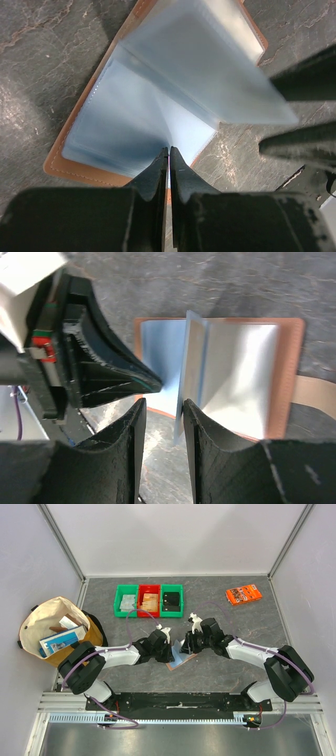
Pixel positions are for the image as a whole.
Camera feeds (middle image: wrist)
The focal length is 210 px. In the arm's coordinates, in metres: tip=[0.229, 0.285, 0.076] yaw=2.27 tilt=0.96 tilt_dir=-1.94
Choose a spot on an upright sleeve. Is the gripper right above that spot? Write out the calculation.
Upright sleeve: pixel (191, 357)
Where the gripper would land: (195, 394)
Error right in the image ≈ 0.008 m
Error up in the image ≈ 0.033 m
Image right, in the arm's axes = (cos(yaw), sin(yaw)) = (cos(2.27), sin(2.27)) = (-0.644, 0.765)
Image up, in the arm's axes = (-sin(yaw), cos(yaw)) = (-0.765, -0.644)
Move = error right × image right + error up × image up = 0.008 × (-0.644, 0.765) + 0.033 × (-0.765, -0.644) = (-0.030, -0.015) m
Target = tip + move = (0.229, 0.285) + (-0.030, -0.015) = (0.199, 0.270) m
Length of the move = √((-0.030)² + (-0.015)²) = 0.034 m
Lined up (within 0.02 m)? 0.034 ≥ 0.02, so no
